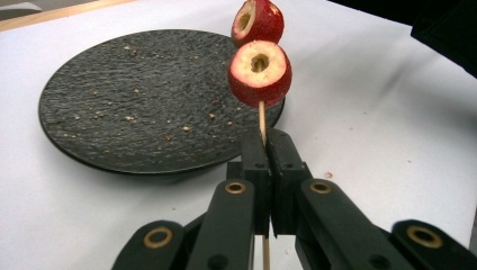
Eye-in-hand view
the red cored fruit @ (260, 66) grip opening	2.5 centimetres
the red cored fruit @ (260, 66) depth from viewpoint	9.9 centimetres
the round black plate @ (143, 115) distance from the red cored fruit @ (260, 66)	14.2 centimetres
